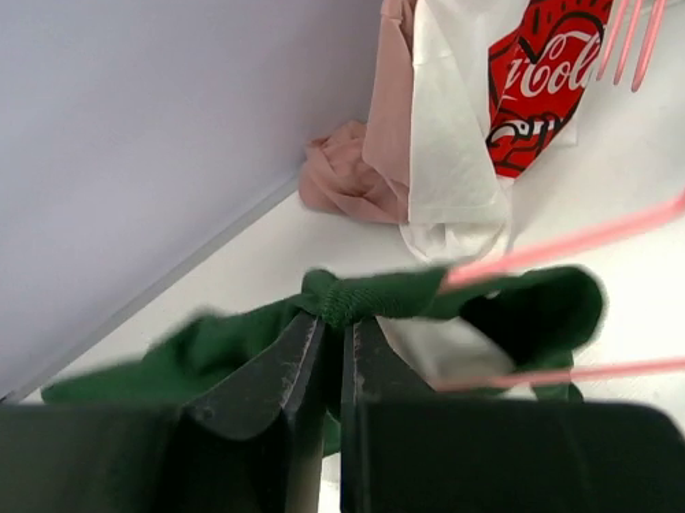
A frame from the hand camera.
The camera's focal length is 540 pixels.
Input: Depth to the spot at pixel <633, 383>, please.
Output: The spot at pixel <633, 383> sits about 54.9 centimetres away.
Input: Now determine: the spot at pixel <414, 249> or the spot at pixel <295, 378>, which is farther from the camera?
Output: The spot at pixel <414, 249>, by depth.
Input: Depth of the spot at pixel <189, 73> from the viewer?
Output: I'd say 56.5 centimetres.
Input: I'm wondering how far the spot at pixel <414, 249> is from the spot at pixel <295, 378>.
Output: Roughly 56.7 centimetres in a straight line.
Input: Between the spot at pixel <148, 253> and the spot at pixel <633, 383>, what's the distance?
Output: About 60.6 centimetres apart.
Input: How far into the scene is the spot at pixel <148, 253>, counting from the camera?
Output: About 72.3 centimetres from the camera.
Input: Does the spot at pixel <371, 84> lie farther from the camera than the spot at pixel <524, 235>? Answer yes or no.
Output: Yes.
